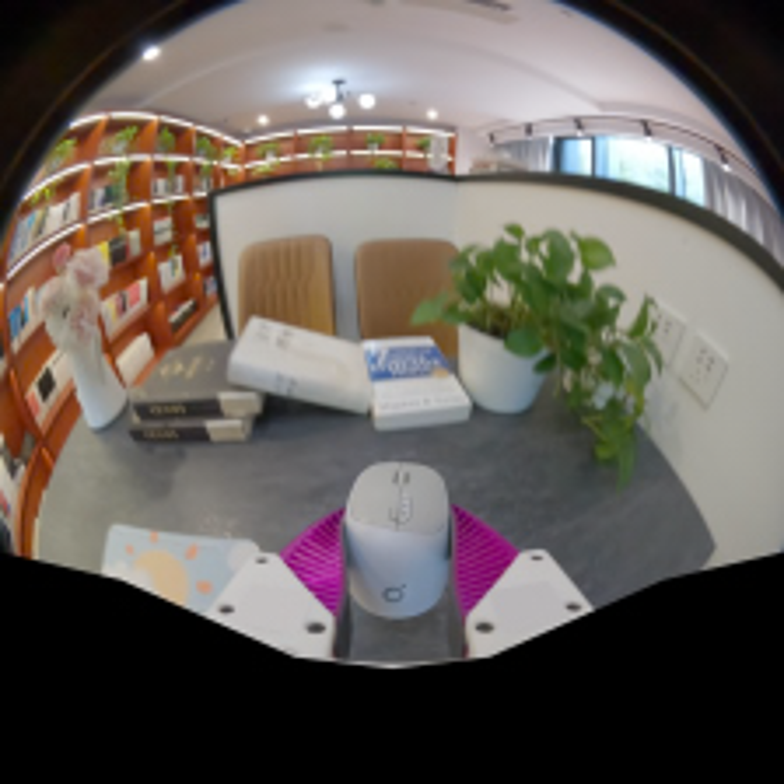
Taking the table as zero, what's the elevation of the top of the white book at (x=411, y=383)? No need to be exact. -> 0.03 metres.
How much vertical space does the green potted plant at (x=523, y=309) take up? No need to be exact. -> 0.27 metres.
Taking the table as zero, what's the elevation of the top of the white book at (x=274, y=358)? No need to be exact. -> 0.11 metres.
